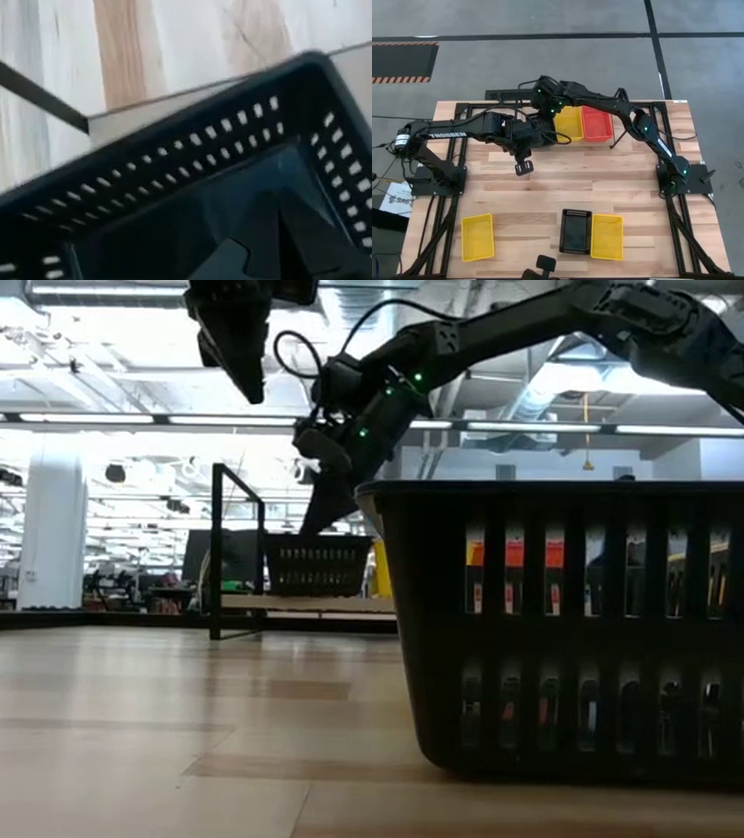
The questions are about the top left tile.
[request] Would you say point (335, 81) or point (309, 153) is farther from the camera?
[reply] point (309, 153)
[request] In terms of distance from the camera, does point (23, 125) exceed point (45, 251)? (yes/no)
[reply] yes
[request] Compare point (115, 170) with point (62, 234): which one is closer to the camera?
[reply] point (115, 170)
[request] What's the depth of the black basket at (194, 180) in this frame in millimeters?
[reply] approx. 191 millimetres
[request] How far off is point (316, 117) from whoever took this picture in millimeters?
[reply] approx. 154 millimetres
[request] Now find how far point (62, 234) is from the black basket at (194, 180). (Unit: millimeters)
[reply] approx. 69 millimetres
[request] Calculate the distance from point (335, 81) to point (316, 117). (Unit: millimeters)
[reply] approx. 28 millimetres
